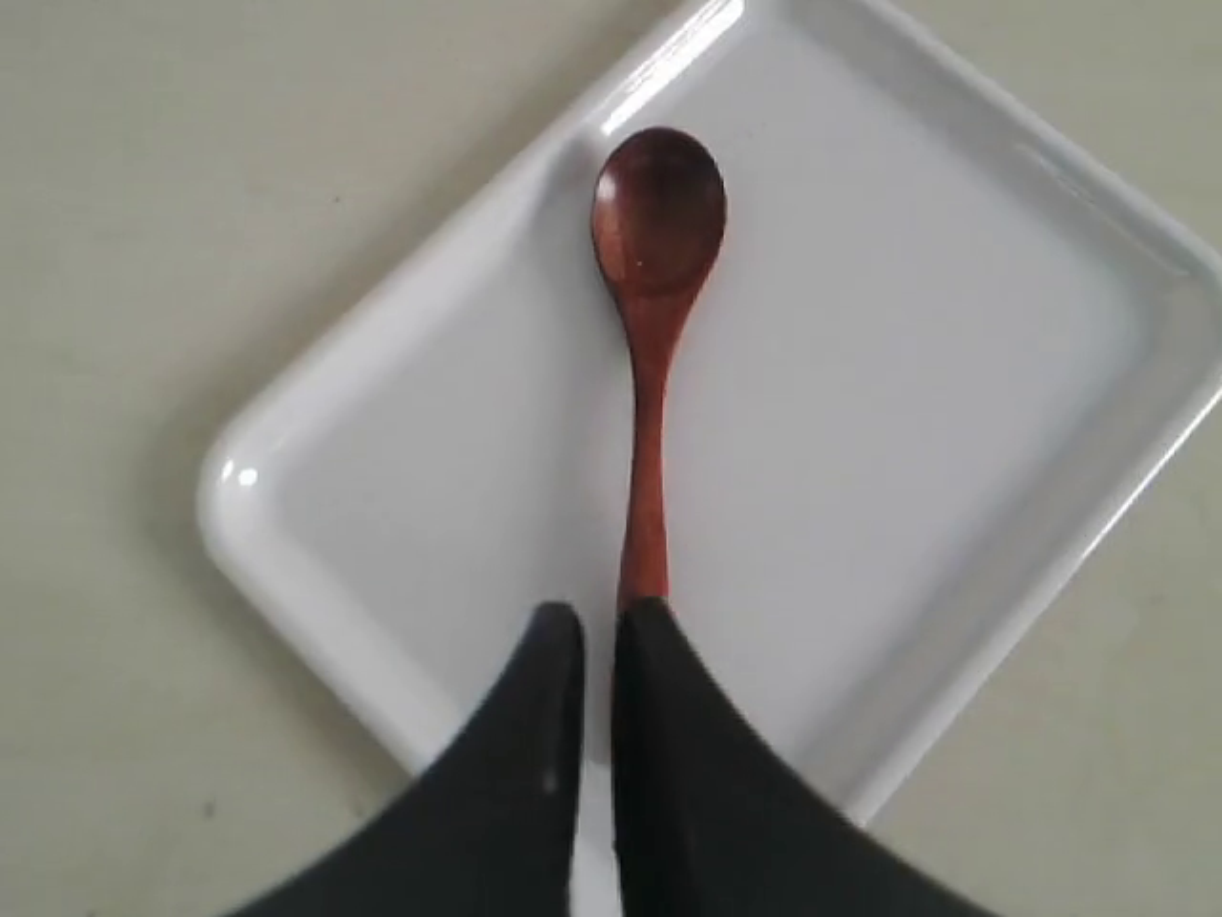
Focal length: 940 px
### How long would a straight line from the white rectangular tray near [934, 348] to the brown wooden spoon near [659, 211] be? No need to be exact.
89 mm

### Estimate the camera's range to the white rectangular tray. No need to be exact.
272 mm

